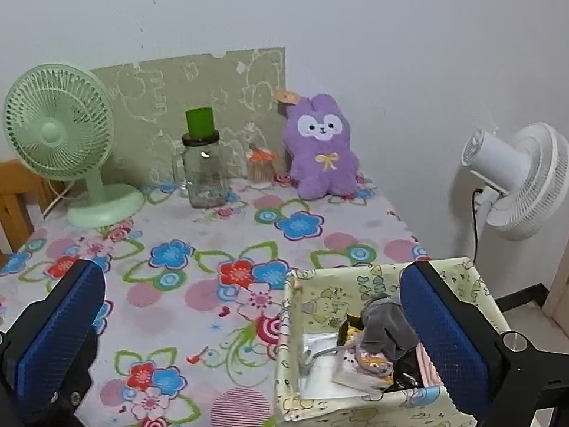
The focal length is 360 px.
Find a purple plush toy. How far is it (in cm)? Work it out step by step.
Location: (324, 164)
Edge pixels: (290, 152), (349, 142)
Apparent span = sqrt((349 - 290)**2 + (152 - 142)**2) = 60 px
Real span ~ 12.2 cm
Distance = focal length * real span / apparent span = 360 * 12.2 / 60 = 73.2 cm
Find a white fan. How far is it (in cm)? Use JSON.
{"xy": [527, 173], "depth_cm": 65.0}
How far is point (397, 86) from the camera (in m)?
0.790
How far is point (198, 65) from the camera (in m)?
0.759
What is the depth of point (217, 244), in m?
0.588
